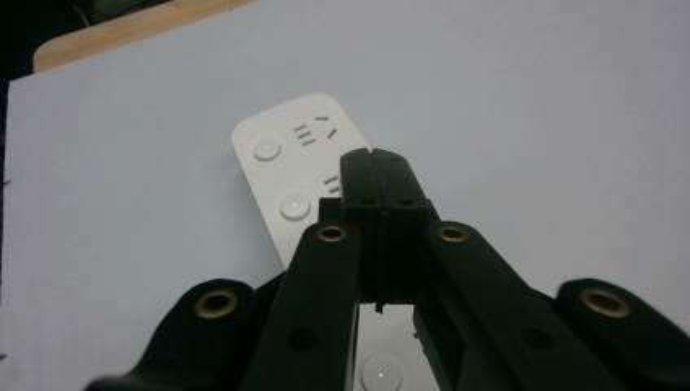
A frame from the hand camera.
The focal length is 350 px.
[INFO] depth of the strip @ (292, 162): 189 mm
[INFO] the spot at (422, 95) range from camera: 263 mm
[INFO] measured depth of the spot at (565, 59): 275 mm
[INFO] farther target (the spot at (523, 303), the spot at (562, 56)): the spot at (562, 56)
